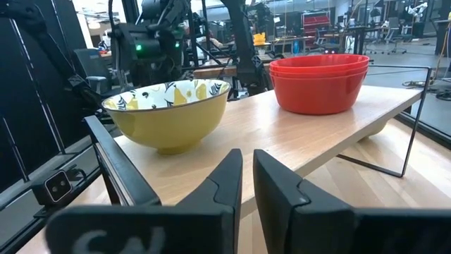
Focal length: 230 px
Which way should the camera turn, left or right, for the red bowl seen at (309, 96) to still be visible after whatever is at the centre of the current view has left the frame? right
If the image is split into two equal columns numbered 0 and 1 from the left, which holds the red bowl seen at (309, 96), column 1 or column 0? column 1
